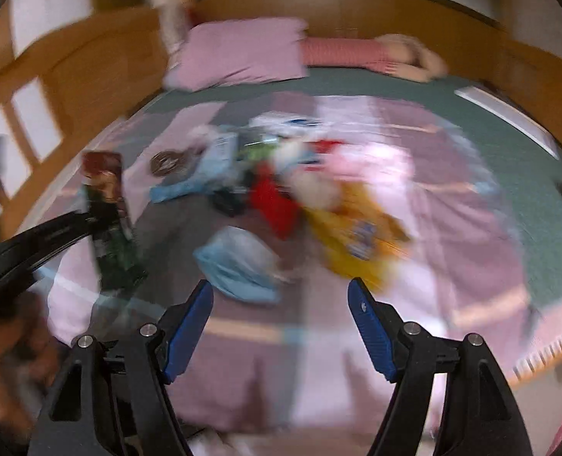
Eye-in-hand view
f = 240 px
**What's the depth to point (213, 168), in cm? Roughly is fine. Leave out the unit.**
29

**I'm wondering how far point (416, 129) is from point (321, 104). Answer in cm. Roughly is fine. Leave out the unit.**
24

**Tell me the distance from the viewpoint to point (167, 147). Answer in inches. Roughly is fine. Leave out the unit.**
18

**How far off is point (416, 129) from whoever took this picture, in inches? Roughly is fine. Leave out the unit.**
17

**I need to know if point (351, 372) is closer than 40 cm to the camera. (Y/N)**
Y

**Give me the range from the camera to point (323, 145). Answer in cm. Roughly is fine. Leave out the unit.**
33

